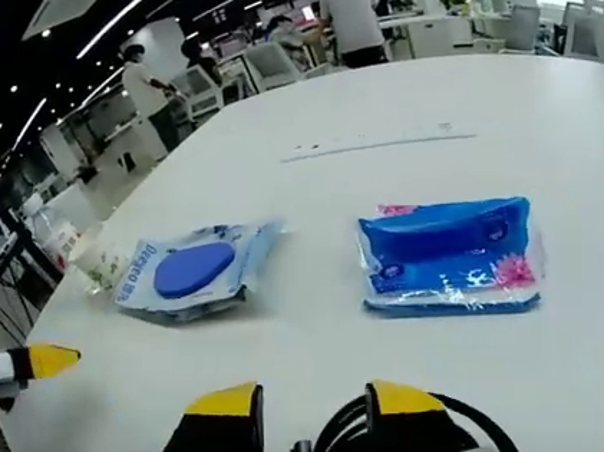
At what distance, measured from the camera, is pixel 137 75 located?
281.1 centimetres

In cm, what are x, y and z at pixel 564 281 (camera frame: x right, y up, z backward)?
(19.4, -3.5, -15.9)

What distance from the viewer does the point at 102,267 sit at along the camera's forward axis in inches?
12.78

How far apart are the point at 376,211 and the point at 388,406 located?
0.229 meters

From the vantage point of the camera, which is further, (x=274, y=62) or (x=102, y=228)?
(x=274, y=62)

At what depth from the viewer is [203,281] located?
0.285m

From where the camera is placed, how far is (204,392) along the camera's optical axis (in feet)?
0.655

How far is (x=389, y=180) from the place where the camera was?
13.05 inches

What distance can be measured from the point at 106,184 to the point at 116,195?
1109mm

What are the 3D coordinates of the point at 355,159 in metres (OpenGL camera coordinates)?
(0.070, 0.089, -0.394)

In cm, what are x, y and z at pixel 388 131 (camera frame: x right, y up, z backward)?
(12.8, 14.6, -43.3)

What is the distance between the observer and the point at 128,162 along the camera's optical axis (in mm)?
4359

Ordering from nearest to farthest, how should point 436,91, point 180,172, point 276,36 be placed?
point 436,91 → point 180,172 → point 276,36

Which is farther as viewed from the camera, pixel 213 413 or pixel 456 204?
pixel 456 204

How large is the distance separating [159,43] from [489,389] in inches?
236.99

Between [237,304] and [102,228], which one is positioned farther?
[102,228]

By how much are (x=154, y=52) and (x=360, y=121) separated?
5454 mm

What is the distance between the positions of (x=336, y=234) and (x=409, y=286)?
4.00 inches

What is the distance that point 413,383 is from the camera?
15.6 centimetres

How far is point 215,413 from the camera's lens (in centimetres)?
7.4

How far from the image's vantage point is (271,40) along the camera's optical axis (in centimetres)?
207.0

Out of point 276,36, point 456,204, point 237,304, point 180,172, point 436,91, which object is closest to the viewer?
point 456,204
